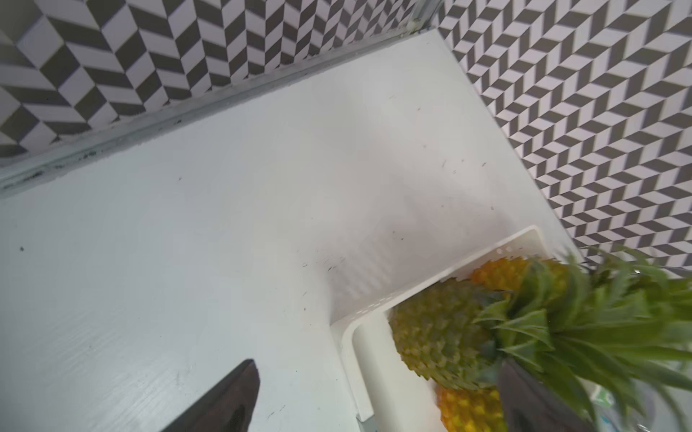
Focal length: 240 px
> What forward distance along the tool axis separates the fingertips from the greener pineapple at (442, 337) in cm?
9.3 cm
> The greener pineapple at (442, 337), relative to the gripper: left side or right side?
Right
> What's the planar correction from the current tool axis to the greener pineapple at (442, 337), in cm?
Right 7.4 cm, down 9.6 cm
